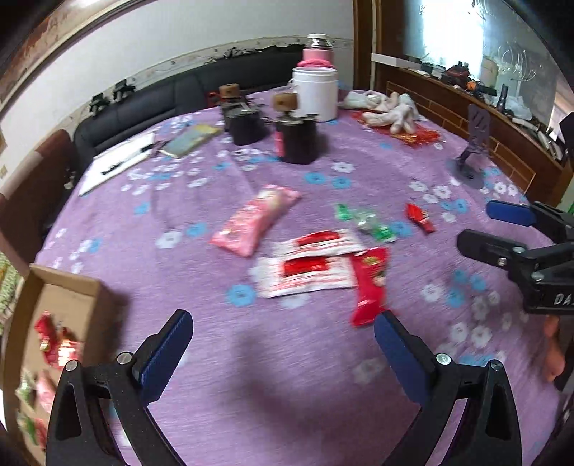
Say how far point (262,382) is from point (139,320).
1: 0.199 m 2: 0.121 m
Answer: 2
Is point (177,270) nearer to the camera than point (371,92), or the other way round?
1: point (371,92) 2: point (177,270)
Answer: 2
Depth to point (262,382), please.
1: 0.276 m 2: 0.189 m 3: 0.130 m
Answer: 3
